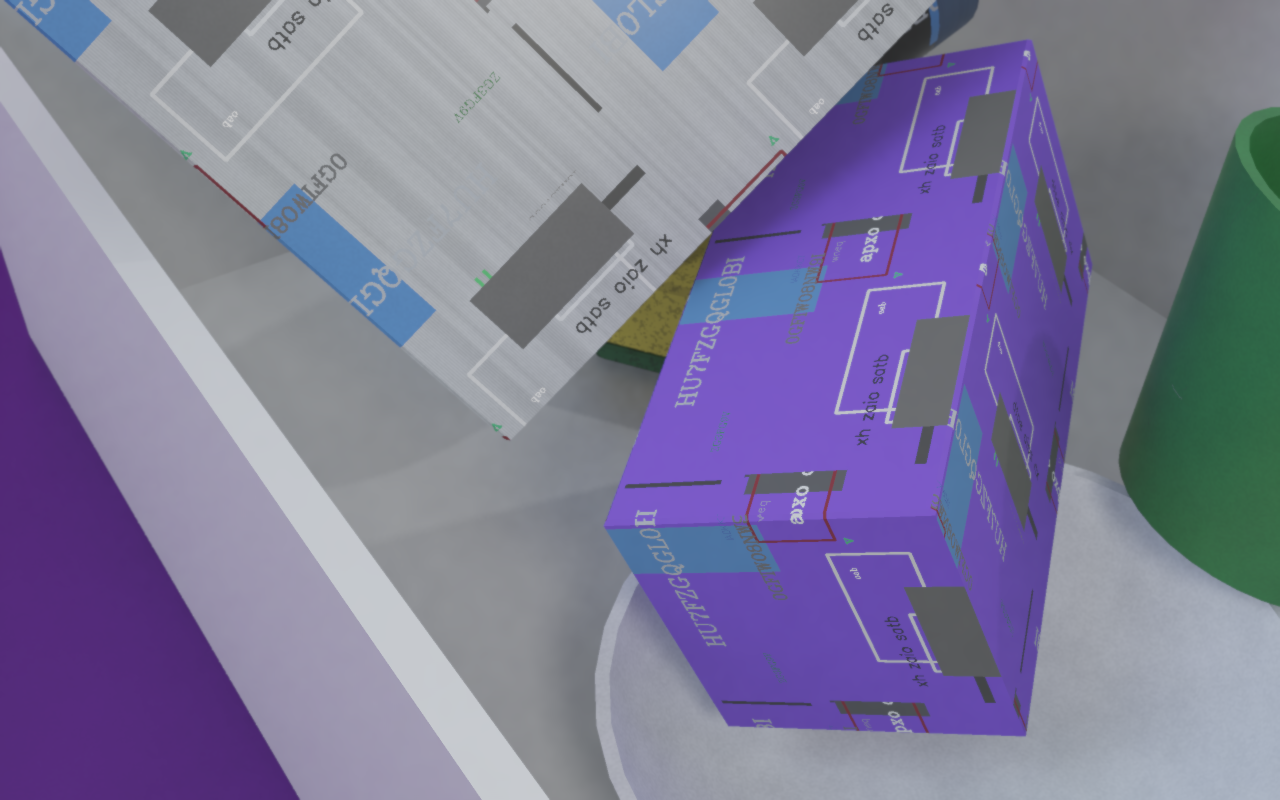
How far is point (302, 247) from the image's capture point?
31.1cm

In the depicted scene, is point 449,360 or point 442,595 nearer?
point 449,360

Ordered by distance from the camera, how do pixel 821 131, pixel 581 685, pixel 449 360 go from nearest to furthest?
1. pixel 449 360
2. pixel 821 131
3. pixel 581 685

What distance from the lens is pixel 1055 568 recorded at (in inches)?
14.84

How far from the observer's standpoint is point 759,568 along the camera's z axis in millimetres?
288

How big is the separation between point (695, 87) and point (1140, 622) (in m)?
0.16

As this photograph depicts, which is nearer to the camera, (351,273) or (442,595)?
(351,273)

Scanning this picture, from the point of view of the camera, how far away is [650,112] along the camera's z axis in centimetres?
31.3

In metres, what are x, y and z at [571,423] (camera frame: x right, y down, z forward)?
(-0.019, 0.007, 0.448)

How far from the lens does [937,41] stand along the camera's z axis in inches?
17.49

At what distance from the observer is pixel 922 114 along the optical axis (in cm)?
34.2

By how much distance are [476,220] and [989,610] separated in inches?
4.90

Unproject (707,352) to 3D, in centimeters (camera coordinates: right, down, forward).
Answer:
(1.3, -0.9, 31.4)

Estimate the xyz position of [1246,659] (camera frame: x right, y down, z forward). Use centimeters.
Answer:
(13.2, 5.7, 34.4)

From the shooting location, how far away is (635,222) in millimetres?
319

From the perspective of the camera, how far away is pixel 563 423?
44.8 centimetres

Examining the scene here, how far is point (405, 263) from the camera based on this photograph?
1.031ft

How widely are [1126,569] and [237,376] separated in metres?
0.21

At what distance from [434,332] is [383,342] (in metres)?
0.16

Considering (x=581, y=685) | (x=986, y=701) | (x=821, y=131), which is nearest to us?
(x=986, y=701)

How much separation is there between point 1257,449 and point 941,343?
0.07 m

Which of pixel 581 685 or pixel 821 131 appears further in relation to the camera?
pixel 581 685

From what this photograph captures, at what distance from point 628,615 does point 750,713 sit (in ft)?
0.12
